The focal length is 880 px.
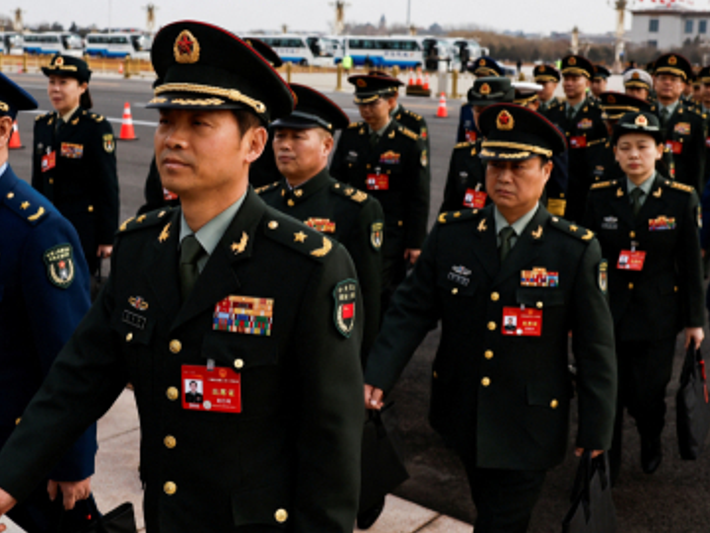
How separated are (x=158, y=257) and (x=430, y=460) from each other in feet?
11.9

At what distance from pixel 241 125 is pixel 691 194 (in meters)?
3.80

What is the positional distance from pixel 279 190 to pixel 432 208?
9.77m

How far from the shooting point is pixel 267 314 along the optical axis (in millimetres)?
2159

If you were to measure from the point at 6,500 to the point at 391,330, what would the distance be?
1.87 m

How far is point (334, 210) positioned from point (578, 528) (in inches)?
80.6

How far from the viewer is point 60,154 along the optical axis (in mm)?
6804

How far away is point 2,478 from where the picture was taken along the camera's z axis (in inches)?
88.7

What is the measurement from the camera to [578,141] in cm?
1049

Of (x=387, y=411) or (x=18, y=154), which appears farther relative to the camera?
(x=18, y=154)

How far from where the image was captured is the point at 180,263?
224 cm

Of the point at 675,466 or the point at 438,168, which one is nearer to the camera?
the point at 675,466

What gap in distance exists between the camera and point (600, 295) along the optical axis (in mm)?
3667

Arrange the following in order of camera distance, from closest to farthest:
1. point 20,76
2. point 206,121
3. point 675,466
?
point 206,121
point 675,466
point 20,76

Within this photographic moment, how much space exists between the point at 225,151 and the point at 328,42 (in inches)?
2397

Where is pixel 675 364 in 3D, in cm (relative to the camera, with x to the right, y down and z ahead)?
(254, 77, 745)

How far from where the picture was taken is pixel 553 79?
1200 centimetres

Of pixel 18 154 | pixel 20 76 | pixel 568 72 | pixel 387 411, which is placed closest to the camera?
pixel 387 411

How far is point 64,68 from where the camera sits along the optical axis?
6737mm

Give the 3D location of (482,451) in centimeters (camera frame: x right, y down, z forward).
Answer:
(49, 72, 358)

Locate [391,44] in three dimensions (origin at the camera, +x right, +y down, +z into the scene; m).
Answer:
(2.51, -15.37, 60.65)

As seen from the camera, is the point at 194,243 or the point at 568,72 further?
the point at 568,72

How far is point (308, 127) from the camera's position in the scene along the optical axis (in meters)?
4.58
